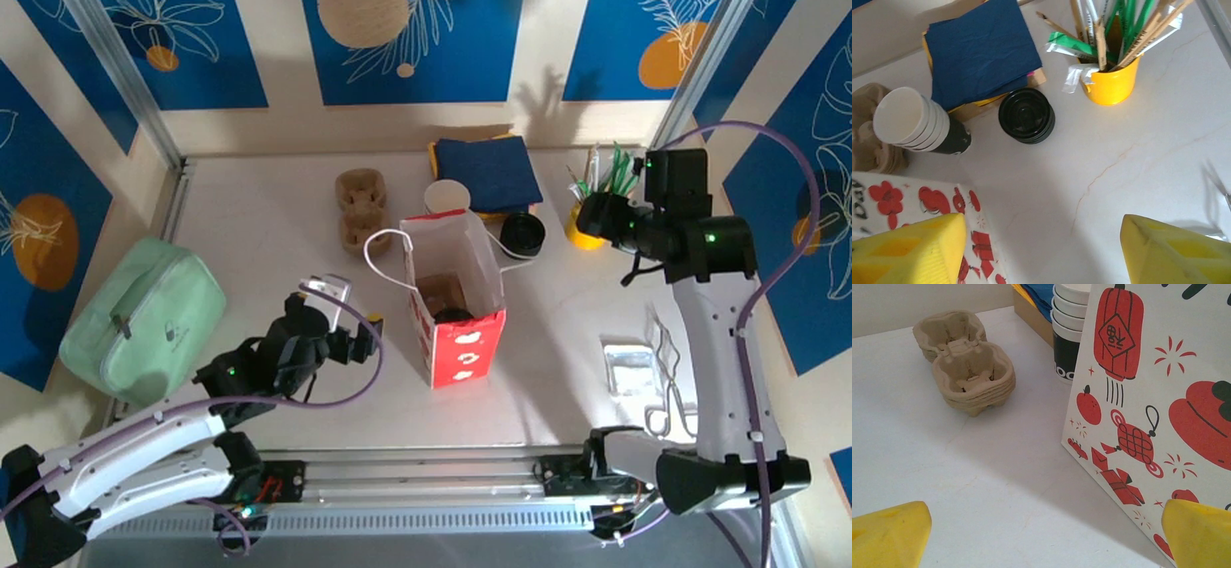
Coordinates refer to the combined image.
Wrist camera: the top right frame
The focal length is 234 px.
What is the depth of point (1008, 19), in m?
0.445
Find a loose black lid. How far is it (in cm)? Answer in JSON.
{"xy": [1027, 115], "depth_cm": 40.3}
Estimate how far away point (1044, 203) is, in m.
0.407
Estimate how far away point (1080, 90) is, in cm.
43.9
